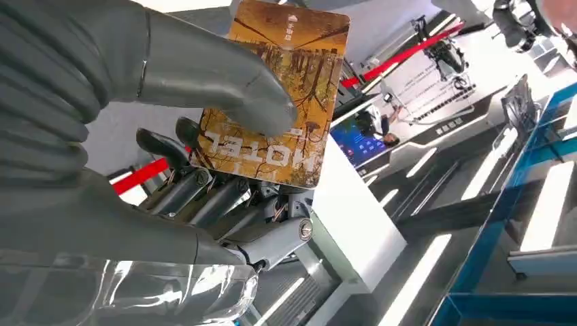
pixel (397,20) depth from viewpoint: 4.5 m
3D distance between pixel (397,20) and pixel (439,52): 1.4 m
pixel (114,142) vs pixel (542,267) depth delta: 0.4 m
